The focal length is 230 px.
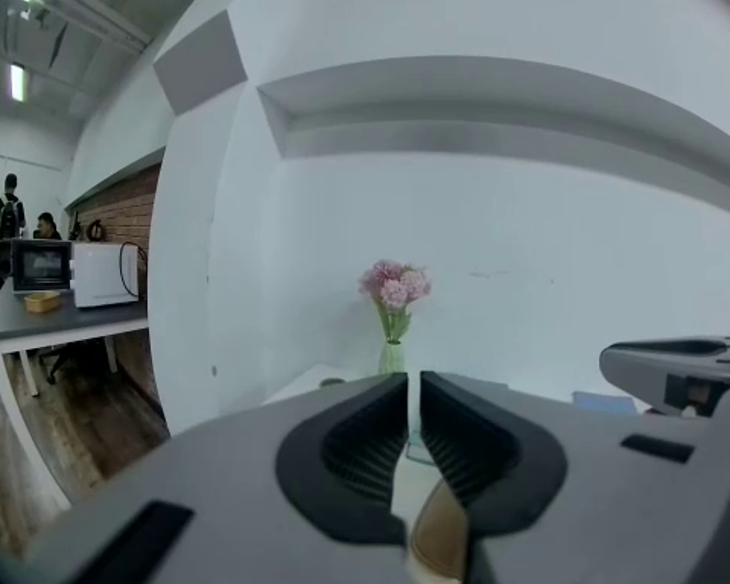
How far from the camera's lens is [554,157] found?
0.357m

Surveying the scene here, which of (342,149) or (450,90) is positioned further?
(342,149)

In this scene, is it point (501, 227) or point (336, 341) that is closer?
point (501, 227)

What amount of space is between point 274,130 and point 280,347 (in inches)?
24.40

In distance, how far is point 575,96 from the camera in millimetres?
252

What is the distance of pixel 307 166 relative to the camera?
58.3cm

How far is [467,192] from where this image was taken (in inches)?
17.59

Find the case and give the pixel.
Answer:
(438, 540)

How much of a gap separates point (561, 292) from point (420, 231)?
359mm

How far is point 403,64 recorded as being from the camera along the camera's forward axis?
1.074 ft

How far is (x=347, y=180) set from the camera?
54.6 centimetres

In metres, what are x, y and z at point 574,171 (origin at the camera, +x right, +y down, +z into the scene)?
(0.472, -0.274, 0.344)

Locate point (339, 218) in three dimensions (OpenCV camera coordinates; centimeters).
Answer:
(-6.7, -18.5, 56.6)

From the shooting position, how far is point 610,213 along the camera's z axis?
323 millimetres

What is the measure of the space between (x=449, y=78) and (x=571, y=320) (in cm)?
61.1

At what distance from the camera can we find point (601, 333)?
367 mm

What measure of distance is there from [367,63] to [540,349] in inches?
29.09
